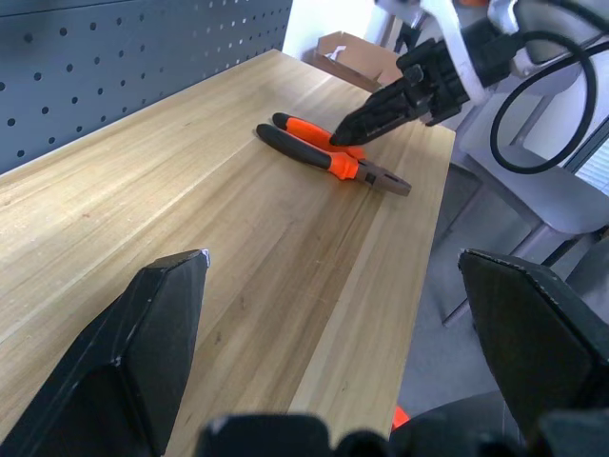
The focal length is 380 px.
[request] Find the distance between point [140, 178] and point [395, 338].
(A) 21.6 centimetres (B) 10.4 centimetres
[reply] A
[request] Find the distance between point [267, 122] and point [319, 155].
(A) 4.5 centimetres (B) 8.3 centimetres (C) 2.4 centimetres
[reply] B
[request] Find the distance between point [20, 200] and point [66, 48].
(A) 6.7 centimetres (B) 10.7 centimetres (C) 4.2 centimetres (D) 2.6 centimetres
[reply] B
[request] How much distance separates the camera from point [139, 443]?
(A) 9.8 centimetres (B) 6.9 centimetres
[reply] B
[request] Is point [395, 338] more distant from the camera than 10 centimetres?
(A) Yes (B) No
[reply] A
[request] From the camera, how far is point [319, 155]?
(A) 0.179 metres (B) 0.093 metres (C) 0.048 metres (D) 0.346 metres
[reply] D
